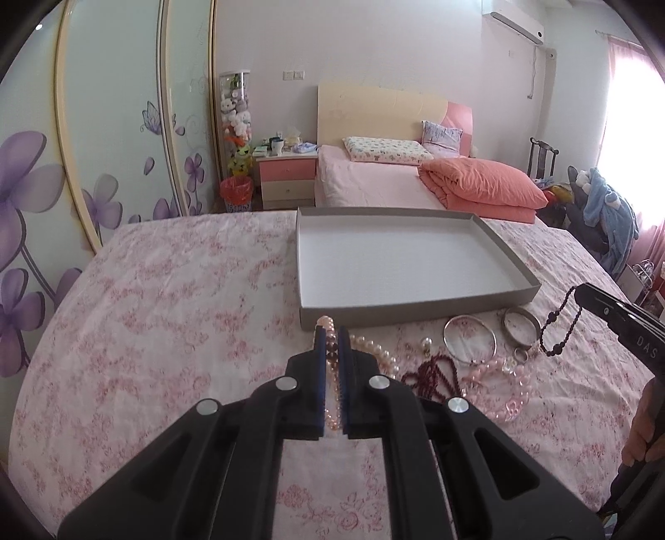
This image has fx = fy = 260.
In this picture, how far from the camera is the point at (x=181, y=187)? 132cm
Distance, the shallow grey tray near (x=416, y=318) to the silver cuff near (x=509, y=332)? 12cm
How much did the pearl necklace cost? Can't tell from the photo.
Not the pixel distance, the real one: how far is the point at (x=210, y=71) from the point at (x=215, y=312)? 223cm
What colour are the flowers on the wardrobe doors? Purple.
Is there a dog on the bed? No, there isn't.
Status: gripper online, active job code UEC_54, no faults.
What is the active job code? The active job code is UEC_54.
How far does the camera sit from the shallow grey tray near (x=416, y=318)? 26cm
